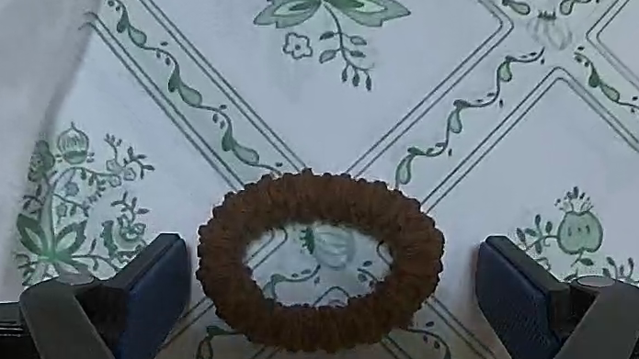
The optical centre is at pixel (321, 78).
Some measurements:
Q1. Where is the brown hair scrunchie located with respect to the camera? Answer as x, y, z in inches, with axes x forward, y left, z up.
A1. [5.8, 0.1, -2.2]

